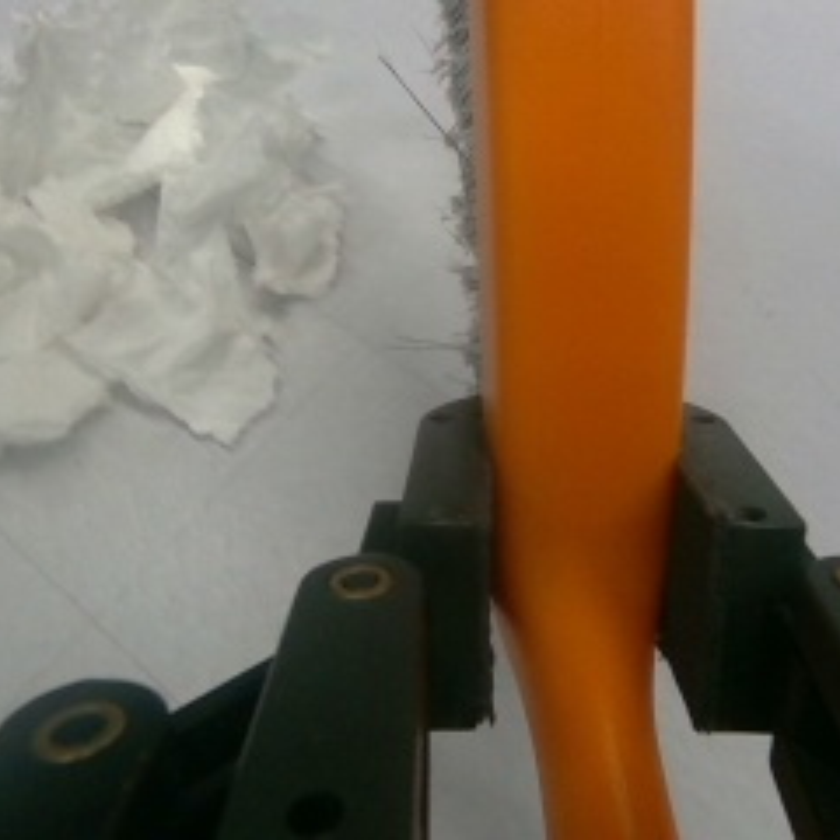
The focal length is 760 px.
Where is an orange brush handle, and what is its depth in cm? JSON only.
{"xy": [579, 61], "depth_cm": 7.8}
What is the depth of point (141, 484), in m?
0.181
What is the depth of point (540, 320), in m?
0.084
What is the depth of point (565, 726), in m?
0.093
